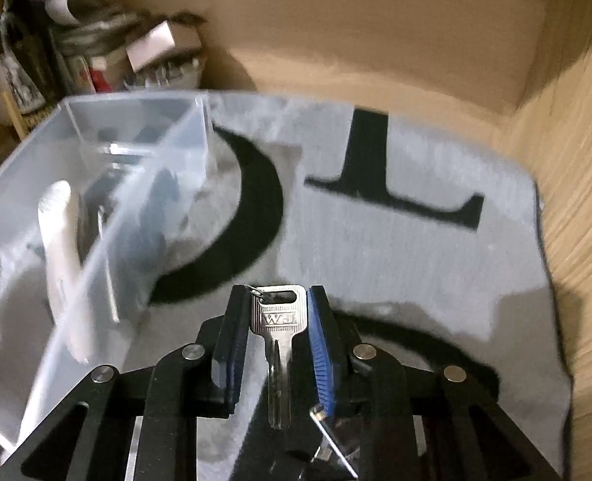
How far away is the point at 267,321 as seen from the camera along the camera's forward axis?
121 mm

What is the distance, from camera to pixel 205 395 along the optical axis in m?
0.069

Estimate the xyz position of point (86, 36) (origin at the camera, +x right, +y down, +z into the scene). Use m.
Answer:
(-0.249, -0.243, 0.227)

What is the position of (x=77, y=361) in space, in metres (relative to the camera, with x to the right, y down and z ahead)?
(-0.101, 0.059, 0.103)

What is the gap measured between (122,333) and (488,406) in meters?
0.184

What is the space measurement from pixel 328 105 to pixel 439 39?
0.166m

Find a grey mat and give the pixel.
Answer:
(404,241)

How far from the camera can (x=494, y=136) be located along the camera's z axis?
1.082ft

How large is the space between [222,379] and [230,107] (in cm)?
31.5

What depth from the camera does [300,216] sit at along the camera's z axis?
23.4cm

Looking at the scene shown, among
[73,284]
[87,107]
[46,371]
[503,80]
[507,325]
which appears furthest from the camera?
[503,80]

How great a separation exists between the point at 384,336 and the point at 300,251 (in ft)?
0.275

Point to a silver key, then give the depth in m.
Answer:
(278,328), 0.119 m

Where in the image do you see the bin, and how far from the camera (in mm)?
(90,174), 248 mm

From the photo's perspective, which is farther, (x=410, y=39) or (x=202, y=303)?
(x=410, y=39)

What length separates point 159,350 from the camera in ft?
0.535

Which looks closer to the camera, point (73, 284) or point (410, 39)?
point (73, 284)

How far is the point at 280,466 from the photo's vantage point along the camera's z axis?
5.05 inches

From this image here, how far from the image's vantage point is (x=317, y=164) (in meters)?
0.271

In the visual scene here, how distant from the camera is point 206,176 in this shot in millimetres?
254
